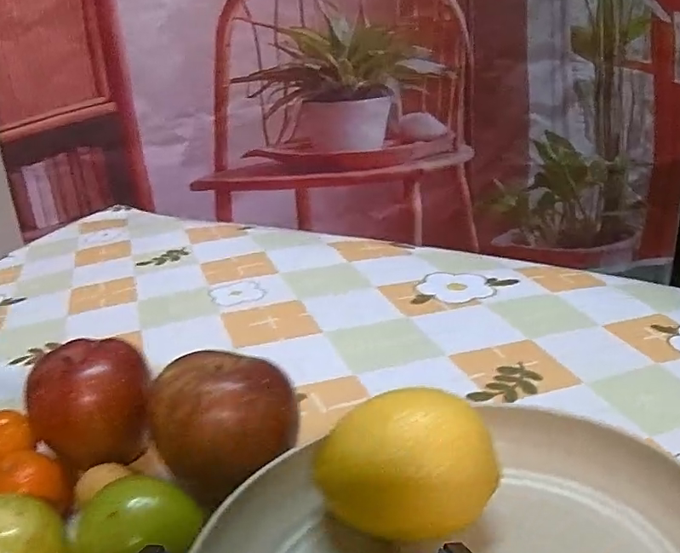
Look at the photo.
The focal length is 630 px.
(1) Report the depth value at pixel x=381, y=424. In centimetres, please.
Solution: 21.3
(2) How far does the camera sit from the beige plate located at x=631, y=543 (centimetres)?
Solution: 20.3
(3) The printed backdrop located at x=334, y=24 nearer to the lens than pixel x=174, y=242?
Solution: no
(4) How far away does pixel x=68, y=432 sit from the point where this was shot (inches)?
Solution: 9.7
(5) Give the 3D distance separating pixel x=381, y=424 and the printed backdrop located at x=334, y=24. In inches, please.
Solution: 33.2
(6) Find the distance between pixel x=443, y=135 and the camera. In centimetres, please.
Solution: 104.6
